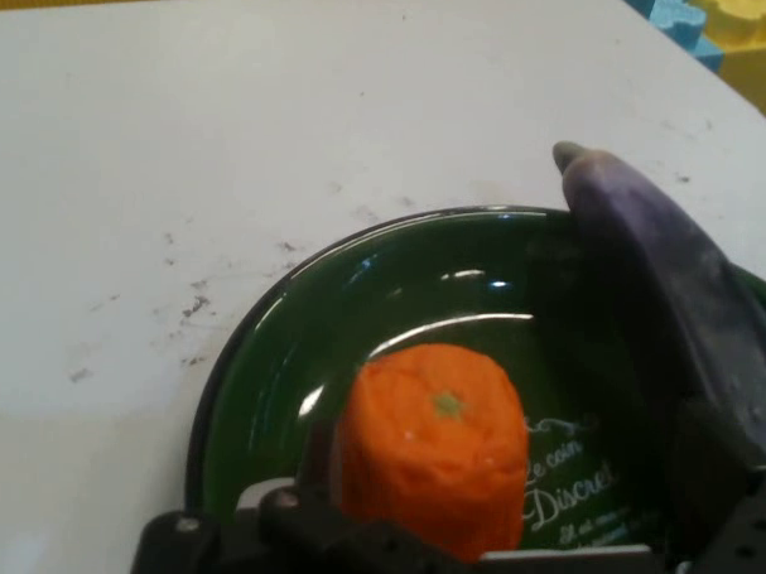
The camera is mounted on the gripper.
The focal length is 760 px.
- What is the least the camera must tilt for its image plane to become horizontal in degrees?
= 46
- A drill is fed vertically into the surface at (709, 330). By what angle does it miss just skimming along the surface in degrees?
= 79
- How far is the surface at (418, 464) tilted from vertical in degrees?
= 71
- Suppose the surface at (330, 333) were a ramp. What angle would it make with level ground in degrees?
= 49
